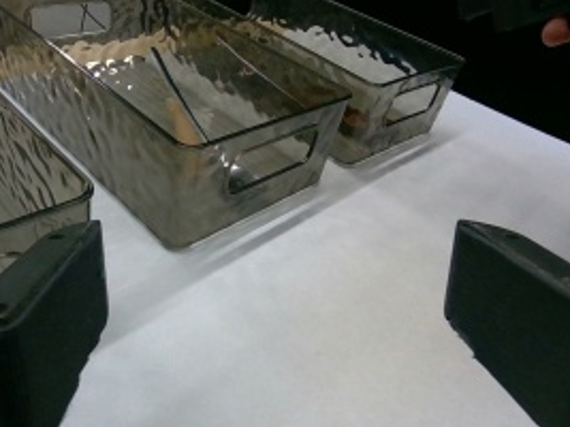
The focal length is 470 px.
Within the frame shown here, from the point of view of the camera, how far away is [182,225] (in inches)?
10.49

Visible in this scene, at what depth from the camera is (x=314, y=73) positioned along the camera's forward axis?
34.3 centimetres

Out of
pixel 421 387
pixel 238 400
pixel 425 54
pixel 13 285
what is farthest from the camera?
pixel 425 54

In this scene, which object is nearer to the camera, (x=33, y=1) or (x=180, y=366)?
(x=180, y=366)

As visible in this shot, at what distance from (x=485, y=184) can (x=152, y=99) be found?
1.022ft

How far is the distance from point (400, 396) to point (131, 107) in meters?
0.21

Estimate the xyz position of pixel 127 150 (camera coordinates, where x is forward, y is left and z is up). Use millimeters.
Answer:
(269, 95, 38)

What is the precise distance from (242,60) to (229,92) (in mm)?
34

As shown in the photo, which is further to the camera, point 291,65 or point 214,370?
point 291,65

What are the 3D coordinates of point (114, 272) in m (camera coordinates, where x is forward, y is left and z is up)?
(0.257, 0.098, -0.034)

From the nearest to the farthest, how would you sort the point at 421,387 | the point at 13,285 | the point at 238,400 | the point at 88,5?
the point at 13,285 → the point at 238,400 → the point at 421,387 → the point at 88,5

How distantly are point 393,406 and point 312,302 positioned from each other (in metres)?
0.07

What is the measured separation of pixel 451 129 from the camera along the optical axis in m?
0.51

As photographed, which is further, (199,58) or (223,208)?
(199,58)

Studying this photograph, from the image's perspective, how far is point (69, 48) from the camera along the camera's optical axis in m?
0.42

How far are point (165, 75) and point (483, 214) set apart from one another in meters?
0.32

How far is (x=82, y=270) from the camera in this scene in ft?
0.25

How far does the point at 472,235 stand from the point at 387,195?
297 mm

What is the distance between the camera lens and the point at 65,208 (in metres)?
0.18

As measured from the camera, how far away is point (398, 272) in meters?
0.31

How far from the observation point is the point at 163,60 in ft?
1.51

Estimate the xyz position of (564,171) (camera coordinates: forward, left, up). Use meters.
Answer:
(0.491, -0.279, 0.042)

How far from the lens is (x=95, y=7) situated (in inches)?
16.31
